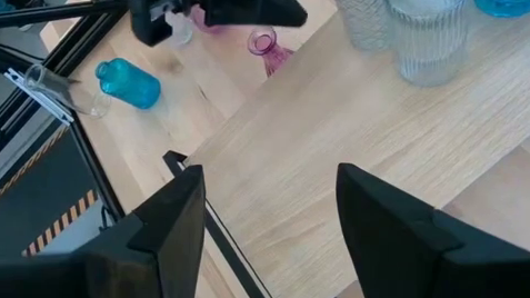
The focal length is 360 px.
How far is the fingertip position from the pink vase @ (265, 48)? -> My estimate: 30.5 cm.
